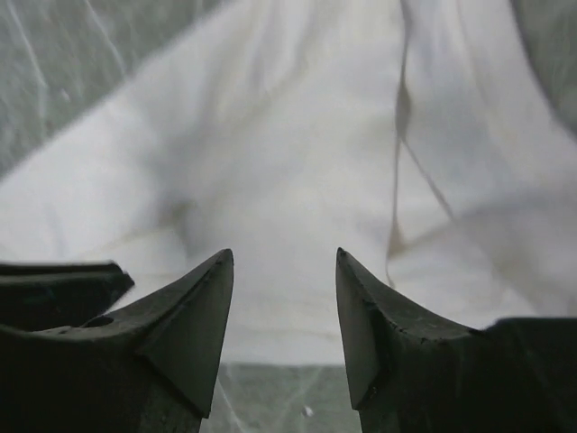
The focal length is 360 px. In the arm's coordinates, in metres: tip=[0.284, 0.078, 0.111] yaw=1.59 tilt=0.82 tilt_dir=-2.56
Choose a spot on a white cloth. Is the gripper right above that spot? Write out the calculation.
White cloth: pixel (247, 142)
Where the gripper would land: (363, 215)
Gap right in the picture: about -0.090 m
Gap up in the picture: about 0.048 m
Picture right, in the arm's axes = (cos(yaw), sin(yaw)) = (cos(1.59), sin(1.59)) = (-0.019, 1.000)
Picture up, in the arm's axes = (-sin(yaw), cos(yaw)) = (-1.000, -0.019)
Move = gap right * picture right + gap up * picture up = -0.090 * (-0.019, 1.000) + 0.048 * (-1.000, -0.019) = (-0.046, -0.091) m
Goal = tip + move = (0.284, 0.078) + (-0.046, -0.091) = (0.238, -0.013) m
Length of the move = sqrt((-0.046)^2 + (-0.091)^2) = 0.102 m
Lined up (within 0.02 m)? 0.102 >= 0.02, so no
